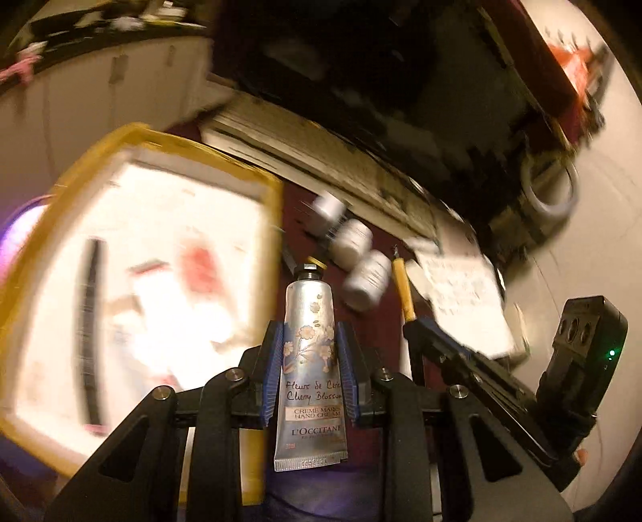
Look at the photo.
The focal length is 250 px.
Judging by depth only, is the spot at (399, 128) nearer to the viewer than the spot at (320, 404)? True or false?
false
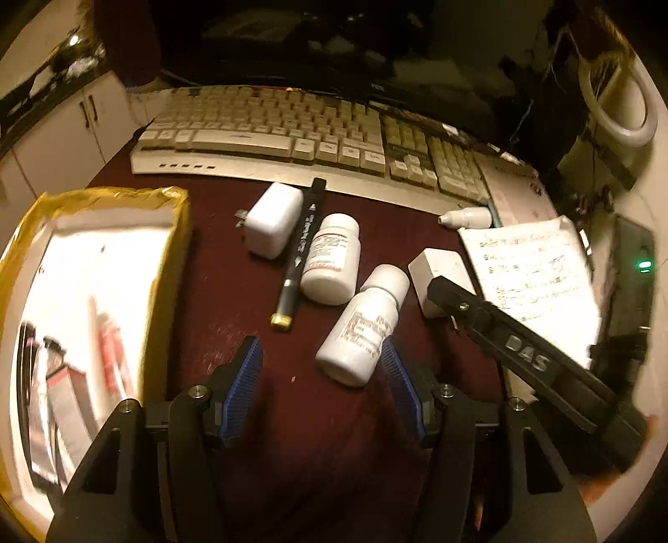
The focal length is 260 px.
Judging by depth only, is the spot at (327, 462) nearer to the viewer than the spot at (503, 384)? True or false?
true
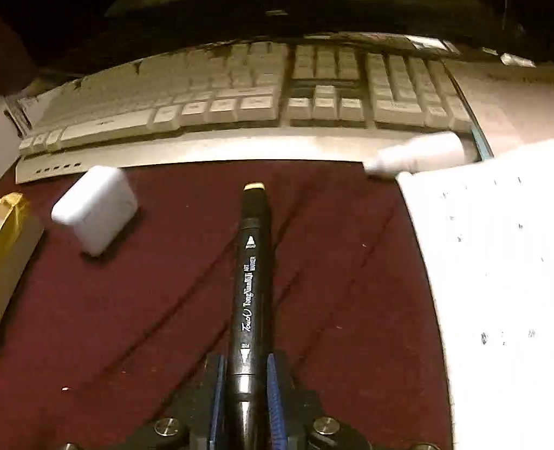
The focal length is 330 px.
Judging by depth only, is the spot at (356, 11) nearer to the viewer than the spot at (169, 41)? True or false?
true
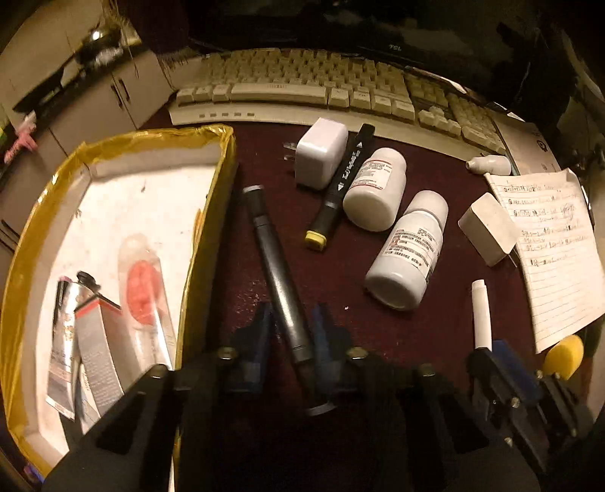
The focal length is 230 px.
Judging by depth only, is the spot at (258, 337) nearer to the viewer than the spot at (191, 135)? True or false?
true
